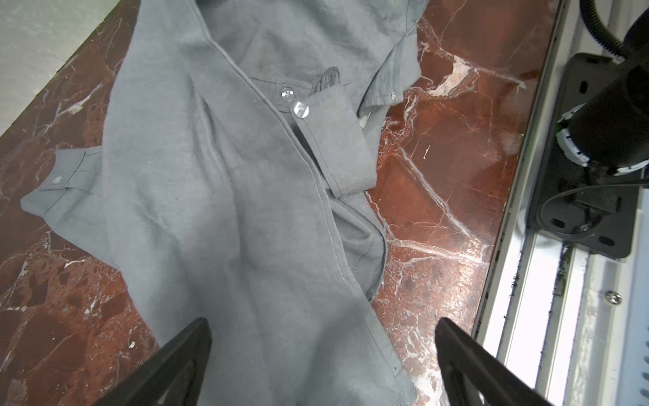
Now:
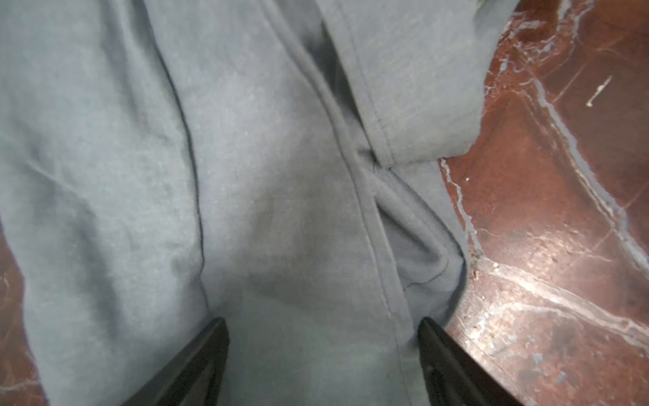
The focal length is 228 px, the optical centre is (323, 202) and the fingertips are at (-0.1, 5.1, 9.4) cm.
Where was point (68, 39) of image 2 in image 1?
[178, 150]
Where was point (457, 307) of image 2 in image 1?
[386, 267]
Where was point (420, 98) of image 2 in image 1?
[348, 164]
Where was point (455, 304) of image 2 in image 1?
[384, 263]
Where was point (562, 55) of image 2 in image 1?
[409, 136]
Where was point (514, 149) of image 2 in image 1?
[398, 181]
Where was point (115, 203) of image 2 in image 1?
[191, 234]
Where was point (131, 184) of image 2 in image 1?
[205, 223]
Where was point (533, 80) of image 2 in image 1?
[400, 148]
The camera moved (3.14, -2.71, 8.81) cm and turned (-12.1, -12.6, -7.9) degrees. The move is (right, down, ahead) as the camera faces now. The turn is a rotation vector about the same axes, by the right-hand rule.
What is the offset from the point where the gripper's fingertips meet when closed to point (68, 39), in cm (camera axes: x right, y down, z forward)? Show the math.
Match in image 1: (178, 150)
Lens distortion: small
Without the rotation = (178, 150) rotated by (12.1, 12.6, 7.9) degrees = (244, 88)
Disparity in x = 244 - 68 = 176 px
Pixels from centre = 244 - 323 = -79 px
Depth = (focal length * move right - pixels from centre * move ahead) / disparity = (228 * 3.14 - (-79) * 8.81) / 176 = (715.92 - (-695.99)) / 176 = 1411.91 / 176 = 8.0 cm
Right of the camera: about -9.0 cm
Down from the camera: about -5.4 cm
From the fingertips = (right, down, depth) - fingertips = (-9.0, -5.4, 8.0) - (-0.1, 5.1, 9.4) = (-8.9, -10.5, -1.4) cm
Would the fingertips close on that exact spot? no
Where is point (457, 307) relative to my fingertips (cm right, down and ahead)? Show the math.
Match in image 1: (386, 267)
Lens distortion: small
Without the rotation = (386, 267) rotated by (12.1, 12.6, 7.9) degrees = (433, 232)
Disparity in y = 232 - 307 = -75 px
Pixels from centre = 232 - 202 = 30 px
Depth = (focal length * move down - pixels from centre * move ahead) / disparity = (228 * (-2.71) - 30 * 8.81) / (-75) = (-617.88 - 264.3) / (-75) = -882.18 / (-75) = 11.8 cm
Right of the camera: about 7.0 cm
Down from the camera: about 5.1 cm
From the fingertips = (right, down, depth) - fingertips = (7.0, 5.1, 11.8) - (-0.1, 5.1, 9.4) = (7.1, 0.0, 2.4) cm
Would the fingertips close on that exact spot? no
